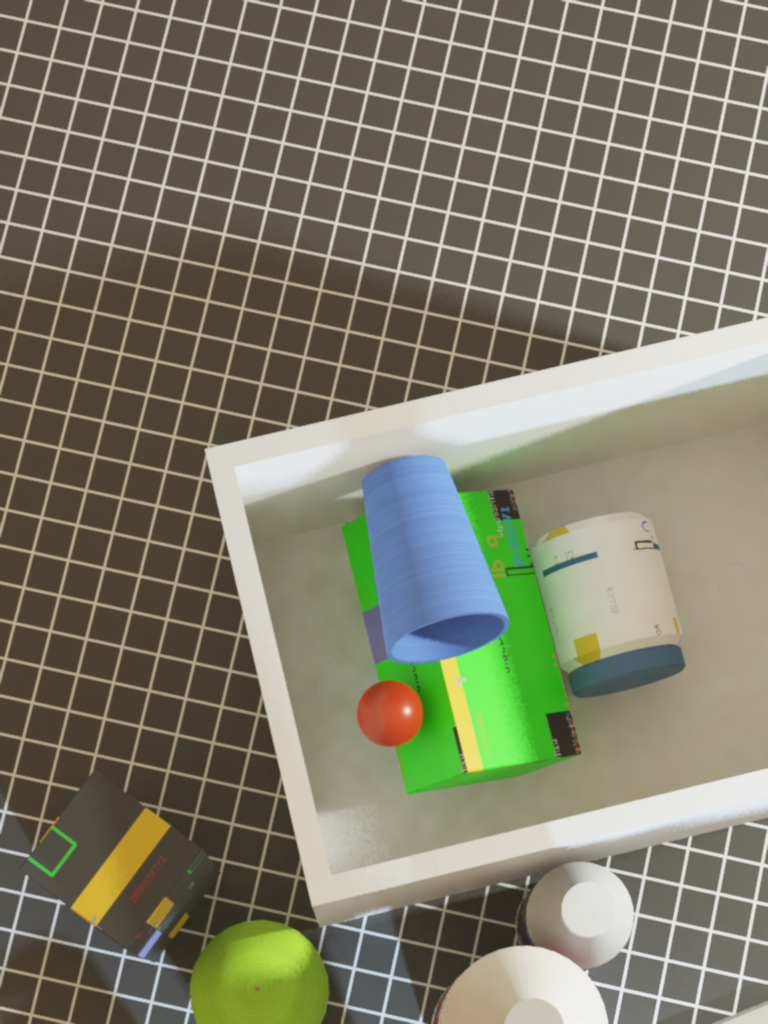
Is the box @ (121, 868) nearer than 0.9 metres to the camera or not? no
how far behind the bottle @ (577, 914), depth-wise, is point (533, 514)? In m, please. 0.23
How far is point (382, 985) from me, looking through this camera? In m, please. 1.56
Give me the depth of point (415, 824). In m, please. 1.57
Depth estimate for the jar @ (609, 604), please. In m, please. 1.53
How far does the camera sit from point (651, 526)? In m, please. 1.56
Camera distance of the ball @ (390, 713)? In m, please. 1.48
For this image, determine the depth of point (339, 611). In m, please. 1.60
